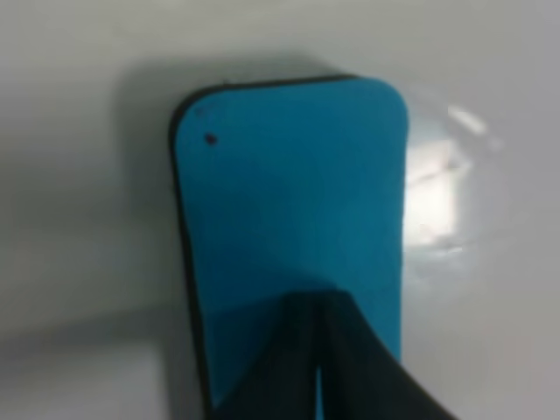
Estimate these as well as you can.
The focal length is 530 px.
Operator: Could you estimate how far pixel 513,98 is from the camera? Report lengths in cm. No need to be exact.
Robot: It's about 14 cm away.
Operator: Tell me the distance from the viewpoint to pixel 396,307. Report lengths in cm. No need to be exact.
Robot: Close to 13 cm.
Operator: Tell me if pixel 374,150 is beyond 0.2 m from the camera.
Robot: no
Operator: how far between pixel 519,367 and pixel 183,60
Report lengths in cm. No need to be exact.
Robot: They're about 14 cm apart.
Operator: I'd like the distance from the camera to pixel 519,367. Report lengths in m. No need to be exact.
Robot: That's 0.17 m.
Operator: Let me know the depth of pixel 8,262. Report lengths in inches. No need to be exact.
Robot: About 4 in.
